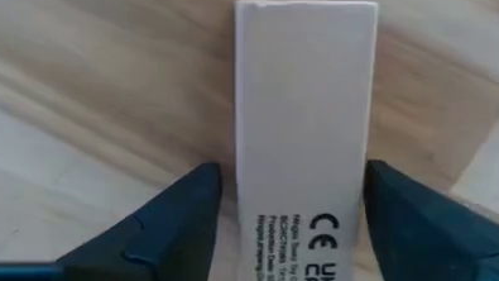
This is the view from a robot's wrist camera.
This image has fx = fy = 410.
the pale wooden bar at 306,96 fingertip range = 0.029 m
